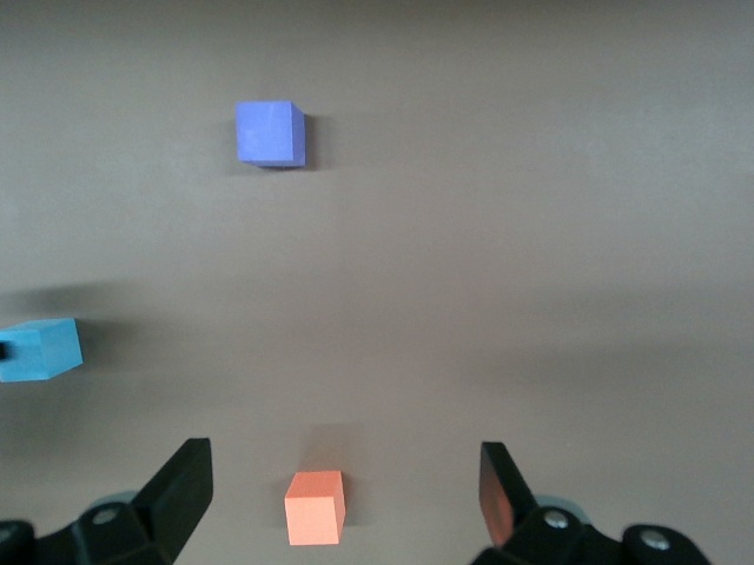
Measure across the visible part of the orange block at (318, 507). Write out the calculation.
Actual size ≈ 7.2 cm
Edges: (286, 510), (344, 506)
Size in the image = √((344 − 286)² + (510 − 506)²) = 58 px
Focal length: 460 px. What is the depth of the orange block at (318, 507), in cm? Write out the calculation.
Distance = focal length × actual size ÷ size in the image = 460 × 7.2 ÷ 58 = 57.1 cm
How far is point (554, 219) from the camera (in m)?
0.53
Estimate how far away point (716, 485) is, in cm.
56.8
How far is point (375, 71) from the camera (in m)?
0.51
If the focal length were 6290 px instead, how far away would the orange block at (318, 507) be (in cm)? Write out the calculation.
Distance = focal length × actual size ÷ size in the image = 6290 × 7.2 ÷ 58 = 780.8 cm
